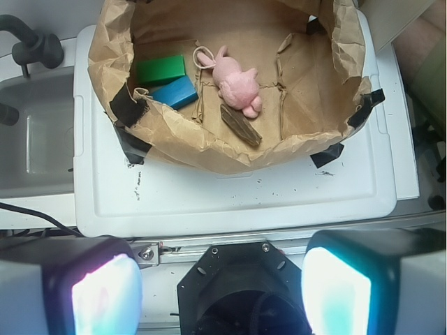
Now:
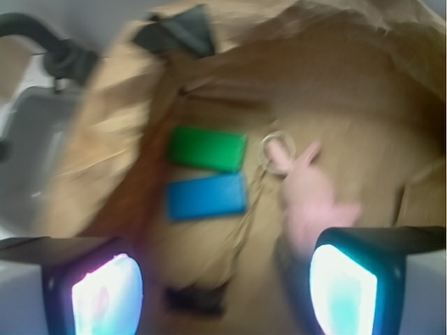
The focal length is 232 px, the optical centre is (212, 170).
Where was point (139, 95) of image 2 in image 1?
[125, 25]
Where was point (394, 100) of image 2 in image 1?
[257, 12]
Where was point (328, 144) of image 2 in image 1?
[231, 48]
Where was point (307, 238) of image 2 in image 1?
[234, 94]
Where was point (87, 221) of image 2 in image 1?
[125, 77]
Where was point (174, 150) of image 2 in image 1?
[141, 76]
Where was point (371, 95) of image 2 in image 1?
[244, 13]
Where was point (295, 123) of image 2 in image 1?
[209, 42]
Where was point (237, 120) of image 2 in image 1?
[174, 49]
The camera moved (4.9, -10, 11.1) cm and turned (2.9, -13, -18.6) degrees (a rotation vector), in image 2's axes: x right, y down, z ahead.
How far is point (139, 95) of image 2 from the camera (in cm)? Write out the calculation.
Match in image 1: (125, 25)
Lens distortion: too large to triangulate
Depth ≈ 10.7 cm
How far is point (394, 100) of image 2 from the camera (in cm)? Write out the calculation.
Match in image 1: (257, 12)
Lens distortion: too large to triangulate
Depth ≈ 15.9 cm
